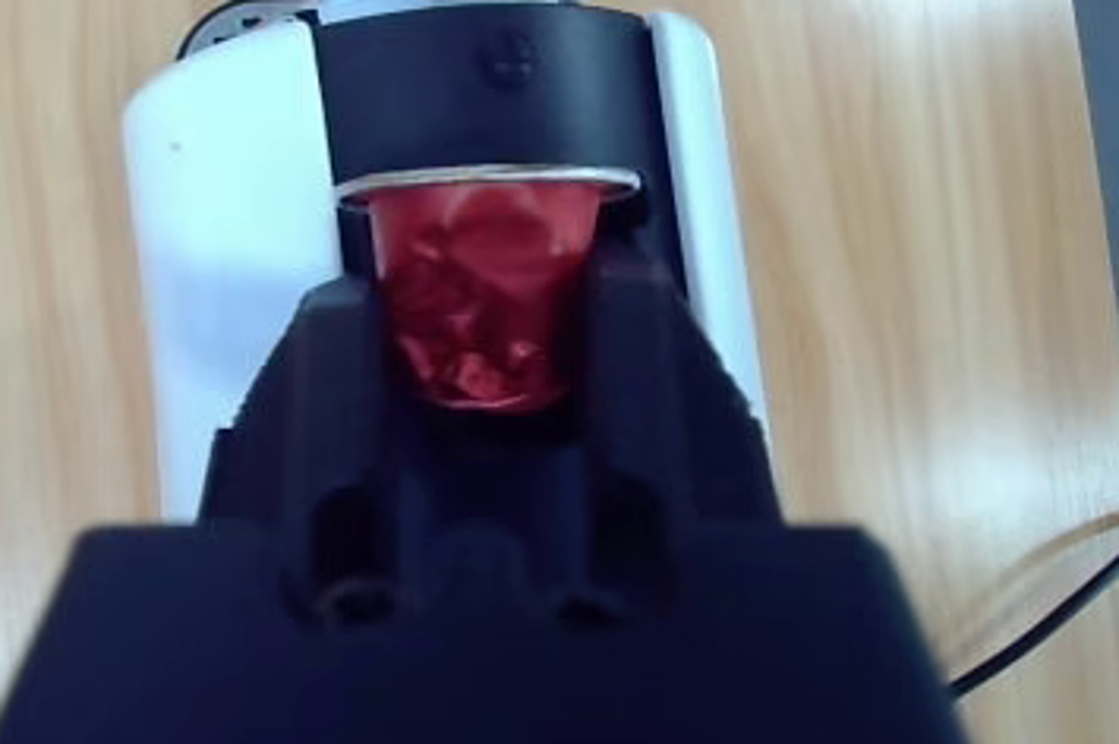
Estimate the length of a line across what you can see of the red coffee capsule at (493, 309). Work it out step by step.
Actual size ≈ 3.0 cm
Edge pixels: (493, 174), (493, 414)
Apparent size = 414 - 174 = 240 px
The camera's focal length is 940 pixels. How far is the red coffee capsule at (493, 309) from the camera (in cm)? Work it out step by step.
Distance from the camera = focal length * actual size / apparent size = 940 * 3.0 / 240 = 11.8 cm
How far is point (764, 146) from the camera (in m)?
0.385
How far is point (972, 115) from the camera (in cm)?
41.5
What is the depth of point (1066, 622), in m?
0.400
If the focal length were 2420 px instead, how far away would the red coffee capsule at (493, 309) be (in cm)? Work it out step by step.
Distance from the camera = focal length * actual size / apparent size = 2420 * 3.0 / 240 = 30.2 cm
